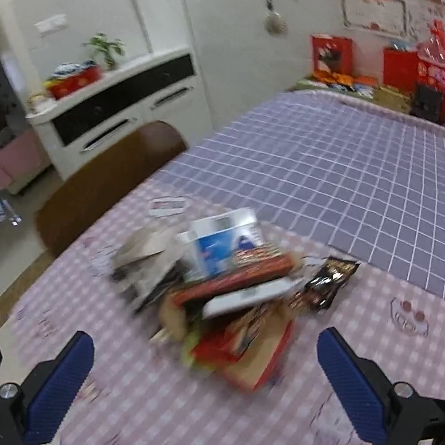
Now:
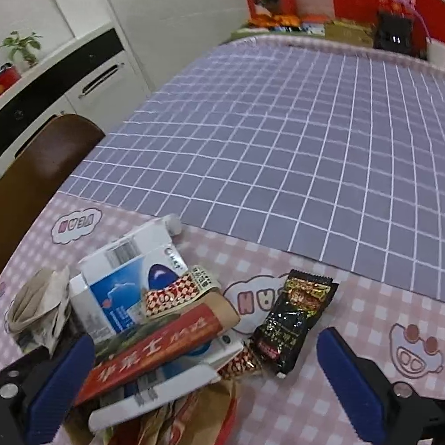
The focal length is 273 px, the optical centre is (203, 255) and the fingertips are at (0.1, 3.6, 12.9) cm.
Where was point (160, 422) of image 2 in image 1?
[250, 319]
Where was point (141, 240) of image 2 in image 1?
[236, 217]
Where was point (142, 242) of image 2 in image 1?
[237, 218]
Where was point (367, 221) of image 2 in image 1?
[382, 235]
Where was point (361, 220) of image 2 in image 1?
[377, 234]
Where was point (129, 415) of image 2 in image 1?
[236, 303]
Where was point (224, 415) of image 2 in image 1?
[283, 332]
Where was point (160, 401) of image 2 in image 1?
[259, 297]
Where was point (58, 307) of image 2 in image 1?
[162, 252]
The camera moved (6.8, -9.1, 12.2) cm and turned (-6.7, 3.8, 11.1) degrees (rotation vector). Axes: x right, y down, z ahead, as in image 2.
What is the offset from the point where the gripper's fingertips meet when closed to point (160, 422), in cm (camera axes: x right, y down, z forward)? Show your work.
In image 1: (250, 319)
Lens distortion: too large to triangulate
Depth ≈ 16.3 cm
Right of the camera ≈ -3.0 cm
Down from the camera ≈ 11.6 cm
From the fingertips = (right, down, depth) - fingertips = (-3.0, 11.6, 16.3) - (0.1, 3.6, 12.9) = (-3.1, 8.0, 3.4) cm
Is that point where the fingertips would close? no
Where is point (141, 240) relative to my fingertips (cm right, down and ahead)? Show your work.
In image 1: (236, 217)
Lens distortion: small
Corrected for the turn = (236, 217) rotated by (6.7, -3.8, -11.1) degrees = (207, 180)
Shift in x = 207 - 141 = 66 px
Pixels from centre = 207 - 203 = 4 px
Depth = (focal length · move right - pixels from centre · move ahead) / shift = (273 · 6.8 - 4 · 12.2) / 66 = (1856.4 - 48.8) / 66 = 1807.6 / 66 = 27.4 cm
Right of the camera ≈ -6.4 cm
Down from the camera ≈ -1.6 cm
From the fingertips = (right, down, depth) - fingertips = (-6.4, -1.6, 27.4) - (0.1, 3.6, 12.9) = (-6.5, -5.2, 14.5) cm
Is that point where the fingertips would close? no
